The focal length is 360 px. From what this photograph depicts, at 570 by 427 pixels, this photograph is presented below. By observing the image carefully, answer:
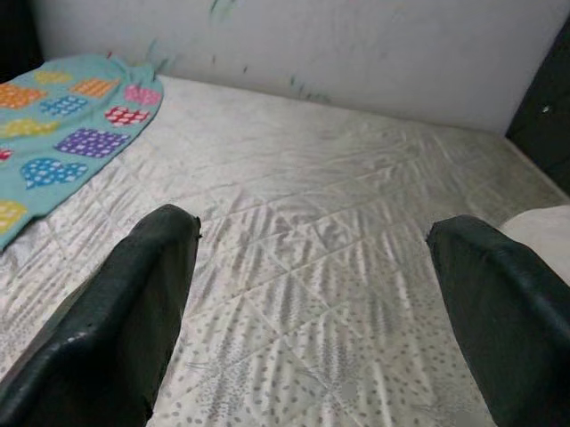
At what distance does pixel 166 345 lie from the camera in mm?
78

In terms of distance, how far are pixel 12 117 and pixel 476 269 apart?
1068 millimetres

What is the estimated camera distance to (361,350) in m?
0.49

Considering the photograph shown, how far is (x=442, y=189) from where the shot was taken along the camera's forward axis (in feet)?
2.97

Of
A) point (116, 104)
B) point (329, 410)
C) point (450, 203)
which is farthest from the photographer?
point (116, 104)

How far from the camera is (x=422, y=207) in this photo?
32.31 inches

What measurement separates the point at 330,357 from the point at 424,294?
0.22 metres

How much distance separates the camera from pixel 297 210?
0.73m

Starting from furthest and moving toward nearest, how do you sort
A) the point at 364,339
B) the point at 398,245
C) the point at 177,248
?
the point at 398,245 > the point at 364,339 > the point at 177,248

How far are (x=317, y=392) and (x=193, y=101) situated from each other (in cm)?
94.2

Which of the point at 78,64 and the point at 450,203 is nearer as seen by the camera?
the point at 450,203

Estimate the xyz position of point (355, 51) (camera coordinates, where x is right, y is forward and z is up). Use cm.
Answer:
(23.4, 121.2, 53.4)

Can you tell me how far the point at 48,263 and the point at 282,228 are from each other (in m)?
0.38

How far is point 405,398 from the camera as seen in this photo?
0.45 metres

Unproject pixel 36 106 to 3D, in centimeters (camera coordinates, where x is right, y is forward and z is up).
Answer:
(-63.8, 92.0, 26.5)

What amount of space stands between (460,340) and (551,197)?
1100 millimetres

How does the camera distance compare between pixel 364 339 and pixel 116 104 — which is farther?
pixel 116 104

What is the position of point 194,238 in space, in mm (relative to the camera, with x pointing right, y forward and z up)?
(-24, 96, -8)

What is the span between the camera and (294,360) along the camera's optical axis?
1.514 feet

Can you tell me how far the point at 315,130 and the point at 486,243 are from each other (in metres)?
1.04

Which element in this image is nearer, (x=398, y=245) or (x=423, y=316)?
(x=423, y=316)

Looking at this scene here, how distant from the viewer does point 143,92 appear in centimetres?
110.0

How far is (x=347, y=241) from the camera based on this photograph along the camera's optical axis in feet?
2.22
